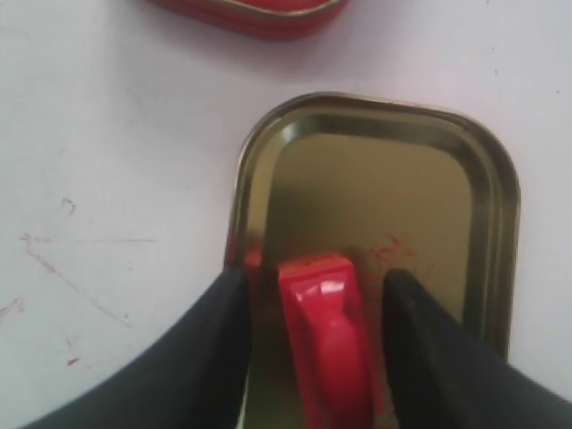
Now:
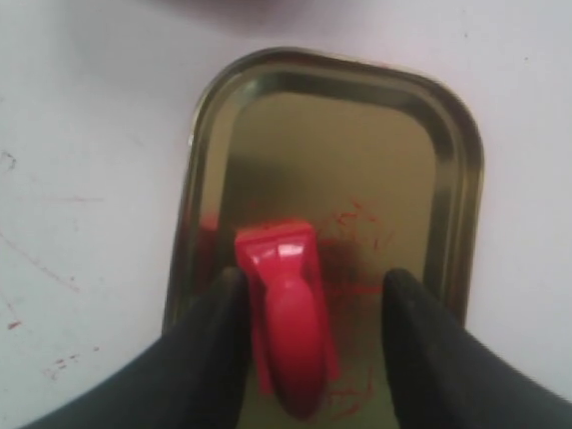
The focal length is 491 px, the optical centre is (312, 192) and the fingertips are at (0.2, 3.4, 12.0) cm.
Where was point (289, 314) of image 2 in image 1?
[333, 352]
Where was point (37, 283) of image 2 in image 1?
[94, 321]
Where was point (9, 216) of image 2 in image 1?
[69, 258]
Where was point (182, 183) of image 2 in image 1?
[228, 223]
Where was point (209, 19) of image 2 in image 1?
[250, 69]
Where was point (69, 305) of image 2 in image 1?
[123, 341]
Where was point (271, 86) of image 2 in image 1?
[309, 128]
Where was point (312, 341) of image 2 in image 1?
[356, 377]
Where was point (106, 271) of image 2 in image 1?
[157, 308]
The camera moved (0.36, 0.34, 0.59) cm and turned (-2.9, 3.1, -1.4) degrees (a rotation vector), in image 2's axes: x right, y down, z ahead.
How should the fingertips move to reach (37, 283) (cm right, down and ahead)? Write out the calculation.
In image 1: (94, 321)
Lens distortion: small
Without the rotation = (94, 321) rotated by (2.9, -3.1, 1.4) degrees = (61, 292)
Shift in x = 61 - 37 = 24 px
Pixels from centre = 61 - 312 = -251 px
Depth = (focal length * move right - pixels from centre * move ahead) / shift = (491 * 0.36 - (-251) * 0.59) / 24 = (176.76 - (-148.09)) / 24 = 324.85 / 24 = 13.5 cm
Right of the camera = (x - centre x) * depth / focal length = (37 - 312) * 13.5 / 491 = -7.6 cm
Down from the camera = (y - centre y) * depth / focal length = (283 - 192) * 13.5 / 491 = 2.5 cm
From the fingertips = (right, down, depth) - fingertips = (-7.6, 2.5, 13.5) - (0.2, 3.4, 12.0) = (-7.8, -0.9, 1.5) cm
Between the fingers? no
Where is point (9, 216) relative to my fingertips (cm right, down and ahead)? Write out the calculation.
In image 1: (69, 258)
Lens distortion: small
Without the rotation = (69, 258) rotated by (2.9, -3.1, 1.4) degrees = (35, 228)
Shift in x = 35 - 9 = 26 px
Pixels from centre = 35 - 312 = -277 px
Depth = (focal length * move right - pixels from centre * move ahead) / shift = (491 * 0.36 - (-277) * 0.59) / 26 = (176.76 - (-163.43)) / 26 = 340.19 / 26 = 13.1 cm
Right of the camera = (x - centre x) * depth / focal length = (9 - 312) * 13.1 / 491 = -8.1 cm
Down from the camera = (y - centre y) * depth / focal length = (216 - 192) * 13.1 / 491 = 0.6 cm
From the fingertips = (right, down, depth) - fingertips = (-8.1, 0.6, 13.1) - (0.2, 3.4, 12.0) = (-8.3, -2.8, 1.1) cm
Between the fingers? no
